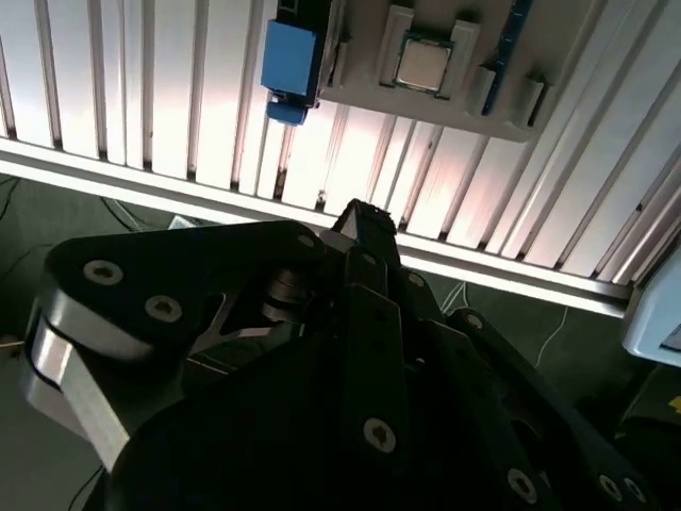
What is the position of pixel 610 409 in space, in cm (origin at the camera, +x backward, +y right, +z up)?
(-172.3, 112.2, -64.3)

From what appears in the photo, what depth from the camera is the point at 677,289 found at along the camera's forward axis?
37.0 centimetres

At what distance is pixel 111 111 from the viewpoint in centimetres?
35.6

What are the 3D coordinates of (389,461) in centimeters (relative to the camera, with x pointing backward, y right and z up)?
(-6.2, 0.8, -3.0)

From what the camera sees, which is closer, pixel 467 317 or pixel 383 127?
pixel 467 317

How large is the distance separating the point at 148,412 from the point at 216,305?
0.033 meters

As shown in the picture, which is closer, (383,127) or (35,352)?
(35,352)

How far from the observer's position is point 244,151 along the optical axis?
0.369 meters

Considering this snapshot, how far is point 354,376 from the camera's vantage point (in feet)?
0.243

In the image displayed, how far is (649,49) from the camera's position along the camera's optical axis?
31.0 cm

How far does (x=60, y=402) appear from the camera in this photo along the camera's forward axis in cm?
8.1

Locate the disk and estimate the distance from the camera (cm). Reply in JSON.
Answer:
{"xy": [289, 59], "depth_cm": 17.9}

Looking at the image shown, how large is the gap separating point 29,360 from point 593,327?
1.753 m

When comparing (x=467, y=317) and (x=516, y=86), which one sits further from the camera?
(x=516, y=86)

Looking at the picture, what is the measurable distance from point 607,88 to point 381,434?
365 mm

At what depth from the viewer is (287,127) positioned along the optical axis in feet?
1.183

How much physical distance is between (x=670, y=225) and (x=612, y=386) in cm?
160.1

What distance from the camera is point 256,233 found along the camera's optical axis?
4.15 inches
